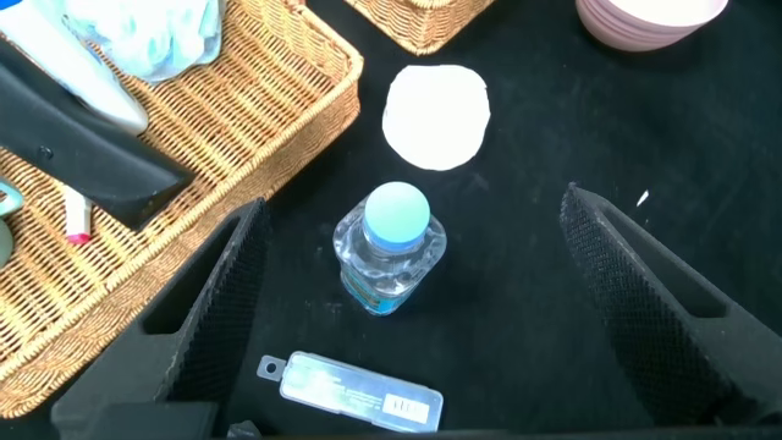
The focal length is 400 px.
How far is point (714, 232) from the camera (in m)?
0.382
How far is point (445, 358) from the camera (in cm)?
32.2
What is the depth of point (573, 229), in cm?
11.6
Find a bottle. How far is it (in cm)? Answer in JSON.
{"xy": [389, 234], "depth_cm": 18.5}
